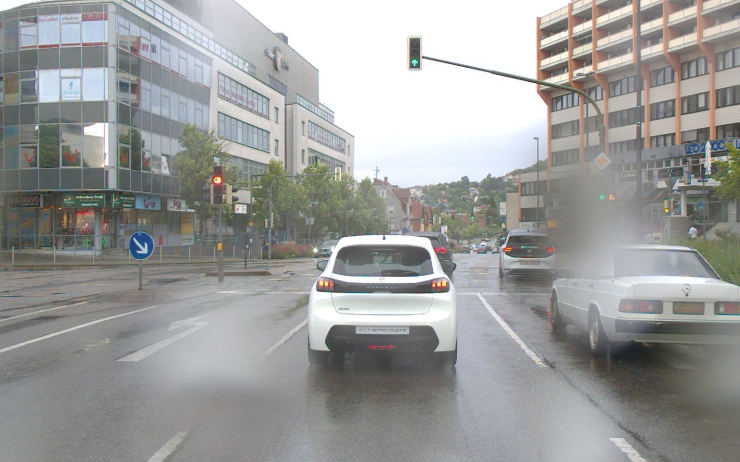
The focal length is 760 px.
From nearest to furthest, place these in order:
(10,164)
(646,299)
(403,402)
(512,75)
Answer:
(403,402)
(646,299)
(512,75)
(10,164)

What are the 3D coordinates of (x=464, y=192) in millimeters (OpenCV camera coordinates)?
(990, -380, 7951)

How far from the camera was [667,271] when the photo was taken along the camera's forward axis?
8.62 metres

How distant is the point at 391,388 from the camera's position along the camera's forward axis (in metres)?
7.82

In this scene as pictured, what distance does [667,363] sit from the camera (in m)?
8.61

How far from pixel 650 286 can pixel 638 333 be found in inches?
20.3

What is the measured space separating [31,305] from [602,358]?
35.4 ft

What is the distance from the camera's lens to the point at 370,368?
787 cm

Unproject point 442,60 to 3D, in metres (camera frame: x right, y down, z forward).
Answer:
(2.24, -5.01, 23.48)

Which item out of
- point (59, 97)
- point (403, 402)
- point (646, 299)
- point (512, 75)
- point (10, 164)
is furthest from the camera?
point (10, 164)

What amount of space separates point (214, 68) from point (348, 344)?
213 ft

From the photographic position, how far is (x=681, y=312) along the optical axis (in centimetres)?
844

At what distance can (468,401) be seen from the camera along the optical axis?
7.91m

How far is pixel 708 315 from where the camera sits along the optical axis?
844 cm

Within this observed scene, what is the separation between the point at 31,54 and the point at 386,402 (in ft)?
172

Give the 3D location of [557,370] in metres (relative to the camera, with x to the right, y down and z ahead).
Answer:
(2.10, 1.49, 8.49)

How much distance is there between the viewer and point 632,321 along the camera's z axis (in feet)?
28.0

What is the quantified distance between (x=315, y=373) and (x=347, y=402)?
1.64ft

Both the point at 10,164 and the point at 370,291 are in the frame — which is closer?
the point at 370,291

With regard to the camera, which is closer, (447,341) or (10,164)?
(447,341)

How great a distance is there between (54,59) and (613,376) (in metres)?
51.6

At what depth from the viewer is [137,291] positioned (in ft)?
54.4

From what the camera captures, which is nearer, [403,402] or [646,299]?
[403,402]
